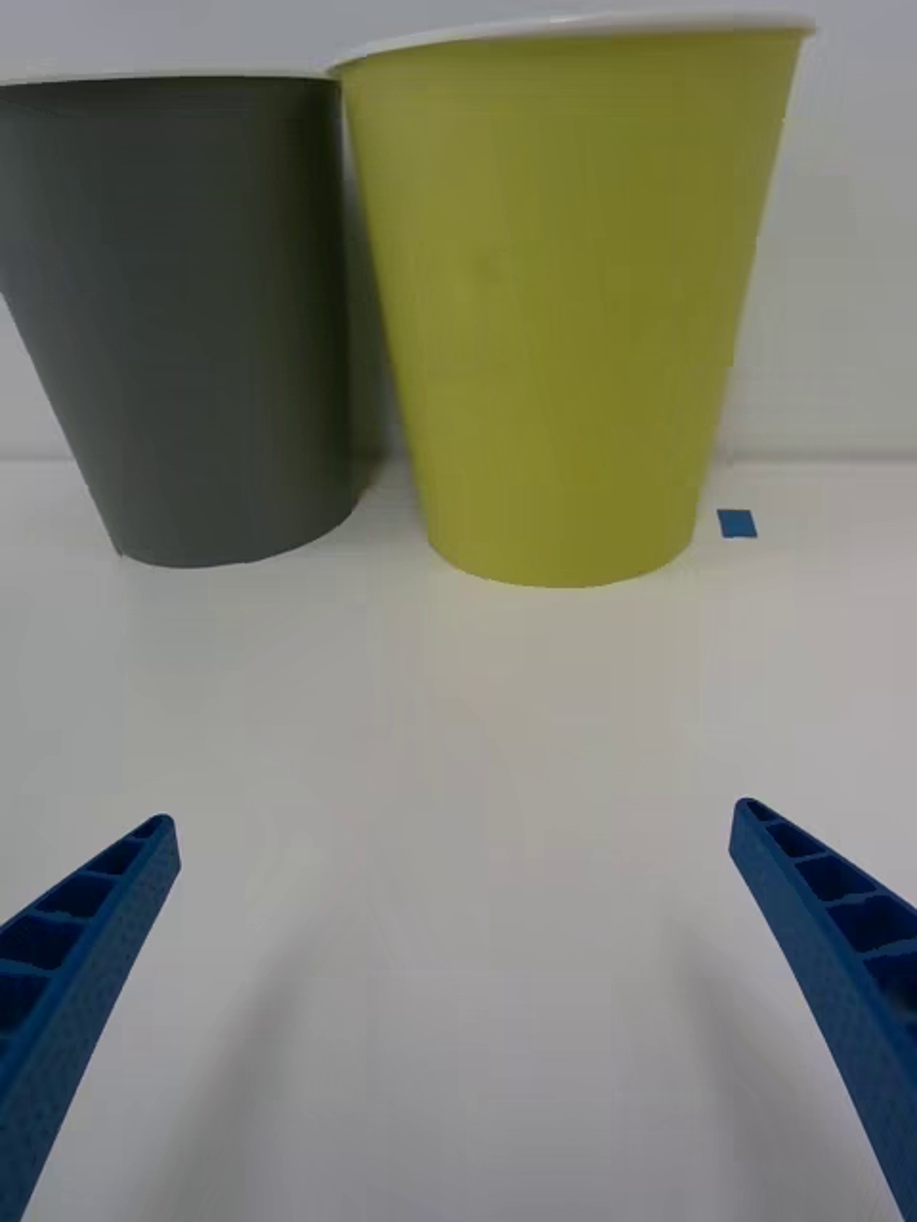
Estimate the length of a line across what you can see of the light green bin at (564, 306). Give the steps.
Real span ≈ 22.7 cm
Edges: (572, 31), (579, 586)
Span in the image = √((579 - 572)² + (586 - 31)²) = 555 px
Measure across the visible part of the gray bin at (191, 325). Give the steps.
Real span ≈ 22.8 cm
Edges: (164, 78), (222, 565)
Span in the image = √((222 - 164)² + (565 - 78)²) = 490 px
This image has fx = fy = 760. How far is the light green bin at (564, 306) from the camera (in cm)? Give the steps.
Distance = focal length · real span / span in the image = 760 · 22.7 / 555 = 31.1 cm
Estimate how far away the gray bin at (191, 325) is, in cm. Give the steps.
Distance = focal length · real span / span in the image = 760 · 22.8 / 490 = 35.4 cm
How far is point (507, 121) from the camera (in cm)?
26.3
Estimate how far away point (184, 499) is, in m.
0.402
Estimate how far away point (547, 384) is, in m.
0.321
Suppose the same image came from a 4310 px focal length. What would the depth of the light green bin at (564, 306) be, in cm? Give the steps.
Distance = focal length · real span / span in the image = 4310 · 22.7 / 555 = 176.3 cm
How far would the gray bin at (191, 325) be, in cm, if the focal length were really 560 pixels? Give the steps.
Distance = focal length · real span / span in the image = 560 · 22.8 / 490 = 26.1 cm
